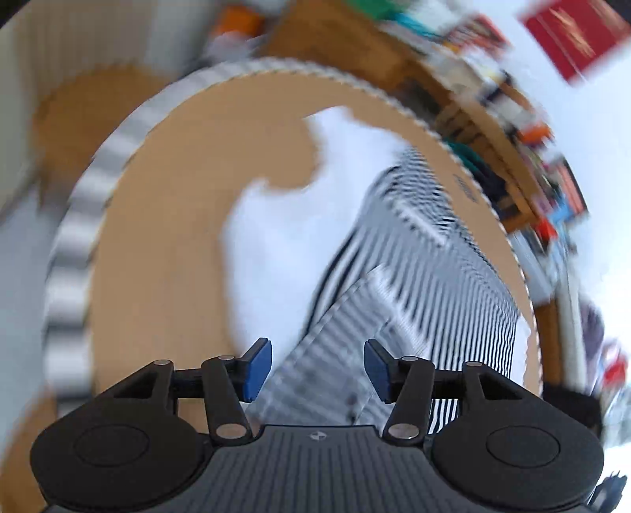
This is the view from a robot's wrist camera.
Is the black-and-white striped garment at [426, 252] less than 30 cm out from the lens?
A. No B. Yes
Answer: A
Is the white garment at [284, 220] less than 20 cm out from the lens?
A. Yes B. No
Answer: B
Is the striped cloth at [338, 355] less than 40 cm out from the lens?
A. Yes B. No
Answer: A
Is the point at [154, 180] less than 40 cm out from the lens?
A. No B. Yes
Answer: B
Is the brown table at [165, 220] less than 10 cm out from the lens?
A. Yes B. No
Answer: B
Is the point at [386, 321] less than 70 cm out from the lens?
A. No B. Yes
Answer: B
